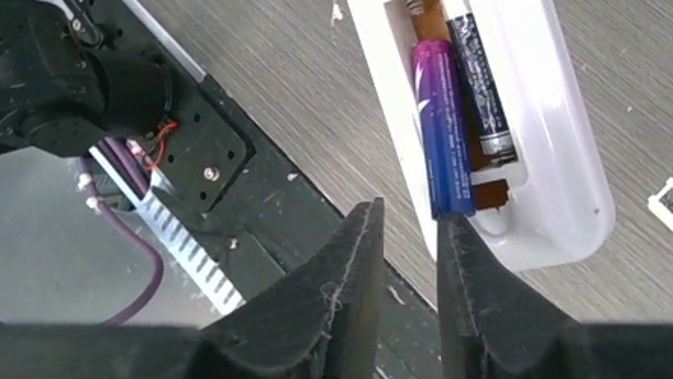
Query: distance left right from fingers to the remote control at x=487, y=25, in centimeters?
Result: 1.8 cm right
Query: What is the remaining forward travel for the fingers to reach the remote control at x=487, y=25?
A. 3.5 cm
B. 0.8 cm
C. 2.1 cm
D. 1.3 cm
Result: A
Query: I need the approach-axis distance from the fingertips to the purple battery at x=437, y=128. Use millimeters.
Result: 20 mm
